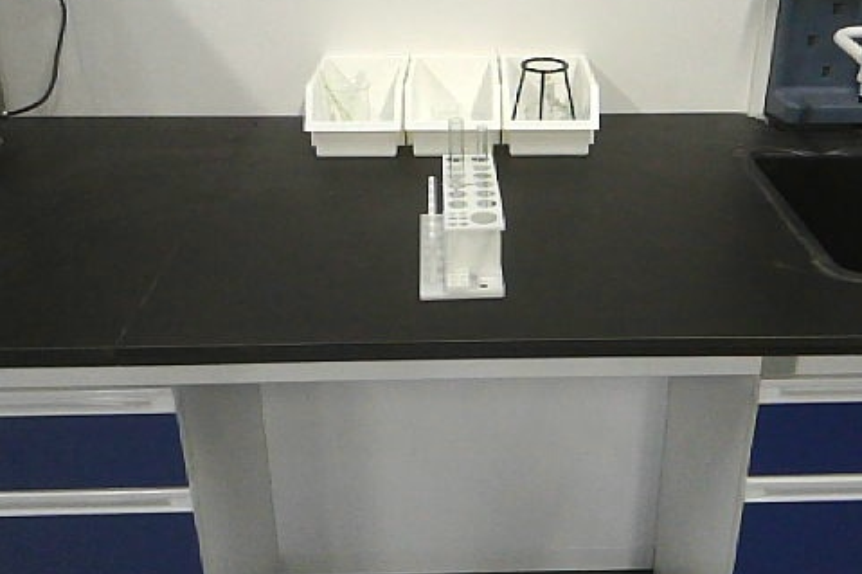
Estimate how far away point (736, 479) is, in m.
1.125
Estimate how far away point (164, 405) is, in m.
1.024
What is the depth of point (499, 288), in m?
1.038
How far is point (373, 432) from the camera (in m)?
1.467
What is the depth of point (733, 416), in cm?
112.7
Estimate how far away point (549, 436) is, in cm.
147.8
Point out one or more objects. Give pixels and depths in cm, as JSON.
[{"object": "black metal tripod stand", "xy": [535, 65], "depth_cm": 157.3}, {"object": "white test tube rack", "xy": [461, 247], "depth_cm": 105.3}]
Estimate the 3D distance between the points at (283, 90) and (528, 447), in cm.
76.3
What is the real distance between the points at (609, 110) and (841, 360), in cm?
72.3
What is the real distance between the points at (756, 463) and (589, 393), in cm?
39.3
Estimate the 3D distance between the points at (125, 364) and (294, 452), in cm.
53.6
